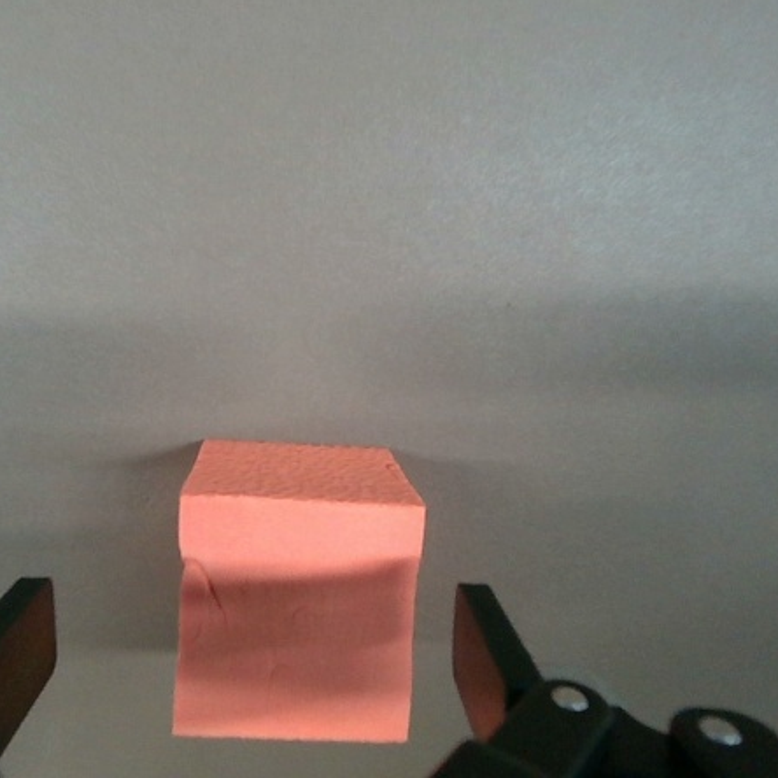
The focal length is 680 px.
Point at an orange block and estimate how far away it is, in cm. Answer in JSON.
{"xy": [302, 537], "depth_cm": 15.9}
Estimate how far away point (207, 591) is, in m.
0.160
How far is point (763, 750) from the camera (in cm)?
9.3
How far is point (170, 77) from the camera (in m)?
0.198
